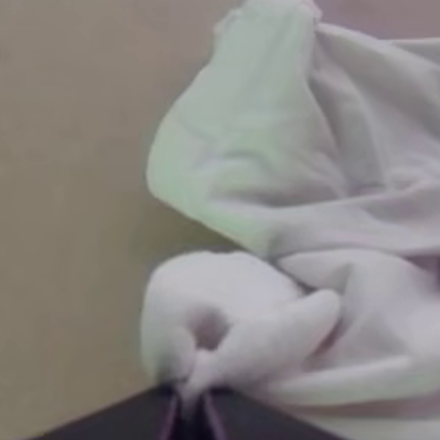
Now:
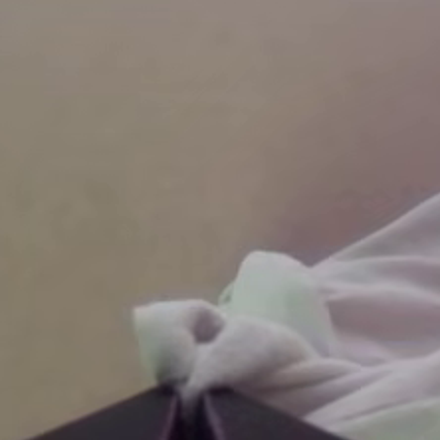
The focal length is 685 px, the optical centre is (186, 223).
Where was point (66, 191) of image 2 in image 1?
[111, 241]
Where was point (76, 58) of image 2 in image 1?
[136, 70]
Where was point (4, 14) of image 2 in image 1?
[56, 1]
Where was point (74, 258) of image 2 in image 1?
[113, 330]
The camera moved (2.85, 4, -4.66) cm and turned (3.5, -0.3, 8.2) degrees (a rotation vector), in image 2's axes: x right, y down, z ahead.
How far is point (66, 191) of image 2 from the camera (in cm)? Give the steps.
Match in image 1: (111, 241)
Lens distortion: small
With the camera's turn undone = (111, 241) rotated by (-3.5, 0.3, -8.2) degrees = (121, 293)
Disparity in y = 293 − 191 = 102 px
Pixels from centre = 293 − 223 = 70 px
Depth = (focal length × move down − pixels from centre × move ahead) ÷ disparity = (685 × 4 − 70 × (-4.66)) ÷ 102 = (2740 − (-326.2)) ÷ 102 = 3066.2 ÷ 102 = 30.1 cm
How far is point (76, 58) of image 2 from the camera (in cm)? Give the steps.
Match in image 1: (136, 70)
Lens distortion: too large to triangulate
Depth ≈ 34.2 cm
